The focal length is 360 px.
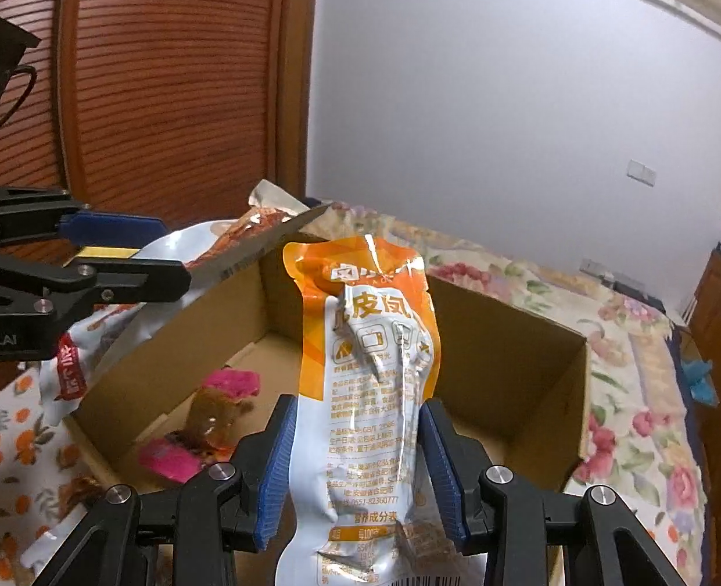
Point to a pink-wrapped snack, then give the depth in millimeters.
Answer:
[218, 415], 244 millimeters

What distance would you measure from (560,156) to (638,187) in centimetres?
45.2

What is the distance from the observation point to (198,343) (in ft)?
0.967

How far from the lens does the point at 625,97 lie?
1174mm

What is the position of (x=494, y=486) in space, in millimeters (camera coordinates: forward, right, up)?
(66, 30, -42)

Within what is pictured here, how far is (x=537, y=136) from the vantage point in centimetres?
151.2

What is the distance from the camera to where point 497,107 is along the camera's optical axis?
154.0 cm

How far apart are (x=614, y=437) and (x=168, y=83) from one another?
130.5 cm

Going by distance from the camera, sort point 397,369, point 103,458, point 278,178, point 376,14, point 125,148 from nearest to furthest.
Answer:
point 397,369, point 103,458, point 125,148, point 278,178, point 376,14

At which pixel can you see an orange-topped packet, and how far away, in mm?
[369, 421], 104 mm

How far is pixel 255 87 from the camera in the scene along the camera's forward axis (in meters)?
0.960

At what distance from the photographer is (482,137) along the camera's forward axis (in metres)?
1.655

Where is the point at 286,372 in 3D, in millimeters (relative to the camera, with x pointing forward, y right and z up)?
(328, -70, -75)

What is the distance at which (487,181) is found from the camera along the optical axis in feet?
5.767

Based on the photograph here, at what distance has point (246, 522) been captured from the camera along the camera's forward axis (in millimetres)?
61

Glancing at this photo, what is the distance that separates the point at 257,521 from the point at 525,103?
1.905 metres

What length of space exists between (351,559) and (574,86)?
1.922 m

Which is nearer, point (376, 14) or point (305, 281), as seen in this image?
point (305, 281)

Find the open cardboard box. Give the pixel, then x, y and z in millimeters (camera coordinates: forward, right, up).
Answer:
(520, 392), at (251, 124, -76)

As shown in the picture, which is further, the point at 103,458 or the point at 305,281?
the point at 103,458
